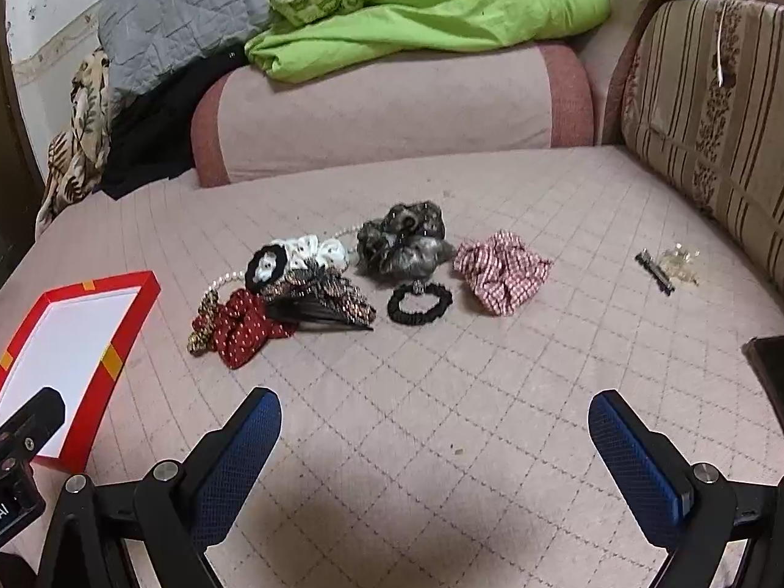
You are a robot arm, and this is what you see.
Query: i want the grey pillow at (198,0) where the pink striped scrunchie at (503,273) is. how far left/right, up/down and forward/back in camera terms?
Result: Right: 574 millimeters, then down: 606 millimeters, then back: 191 millimeters.
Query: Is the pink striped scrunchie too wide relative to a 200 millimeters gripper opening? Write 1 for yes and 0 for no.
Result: 0
